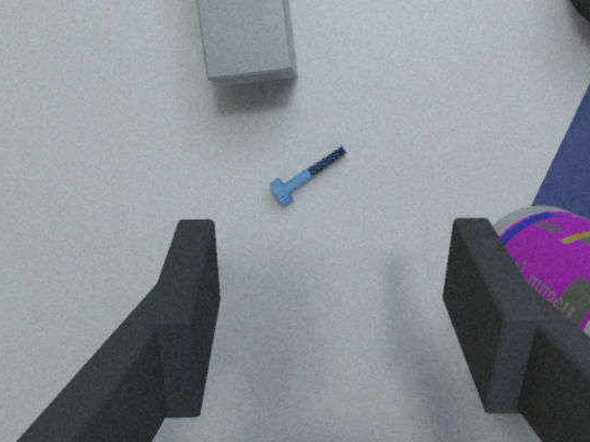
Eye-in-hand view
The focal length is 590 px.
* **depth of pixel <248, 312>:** 26.9 cm.
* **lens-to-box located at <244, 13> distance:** 19.5 cm.
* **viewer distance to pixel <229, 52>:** 19.8 cm.
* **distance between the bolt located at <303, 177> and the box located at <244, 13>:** 7.6 cm.
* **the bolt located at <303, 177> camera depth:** 24.7 cm.
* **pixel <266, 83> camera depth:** 24.9 cm.
